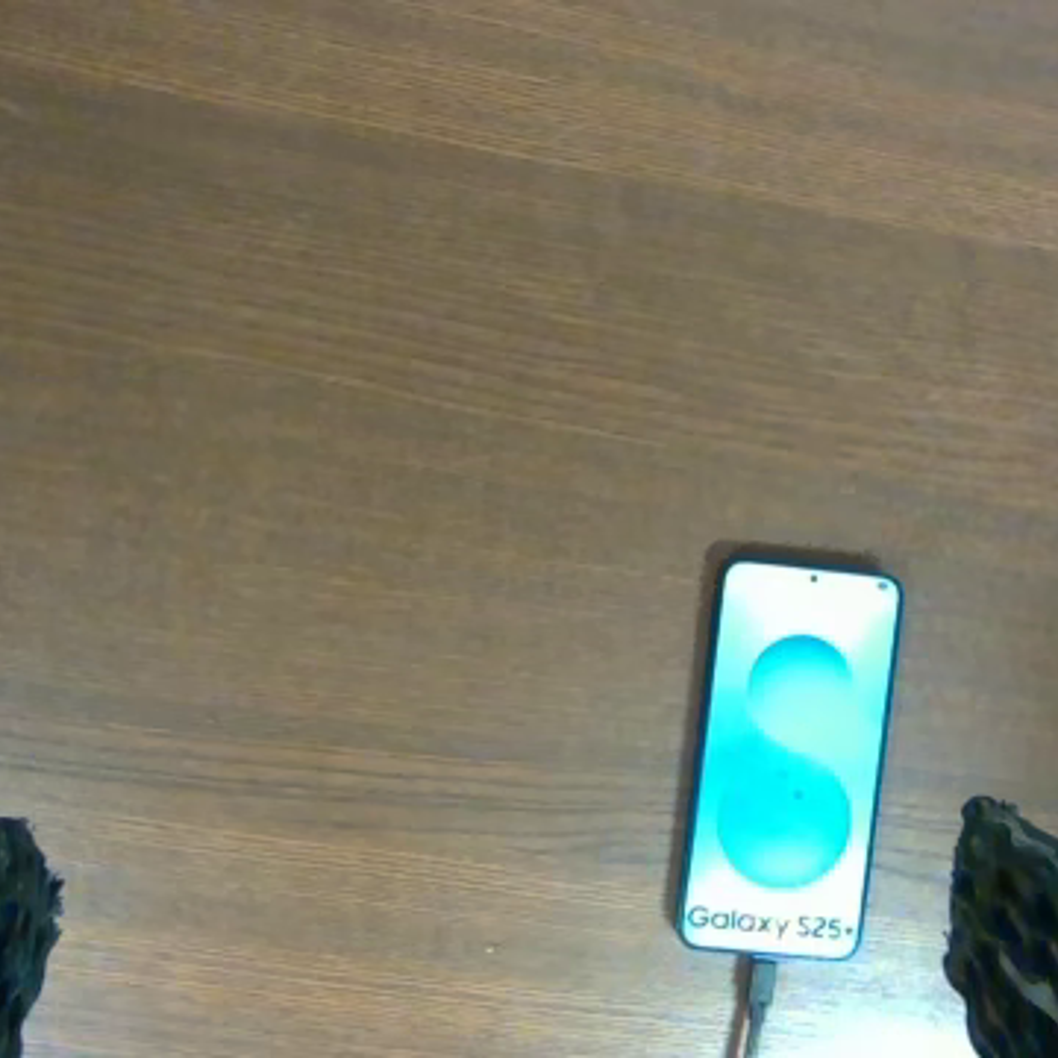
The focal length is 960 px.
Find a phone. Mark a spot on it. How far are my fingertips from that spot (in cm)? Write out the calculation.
Where the fingertips would meet: pixel (497, 869), depth ≈ 9.5 cm
Phone: pixel (803, 621), depth ≈ 38.1 cm
Forward = object depth - fingertip depth = 38.1 - 9.5 = 28.6 cm
Right of the fingertips ≈ 11.9 cm
Down from the fingertips ≈ 0.2 cm
Distance = √(forward² + right² + down²) = √(28.6² + 11.9² + 0.2²) = 31.0 cm
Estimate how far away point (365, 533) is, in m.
0.38
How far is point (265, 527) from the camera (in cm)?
37.4
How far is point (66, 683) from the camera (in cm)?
36.9
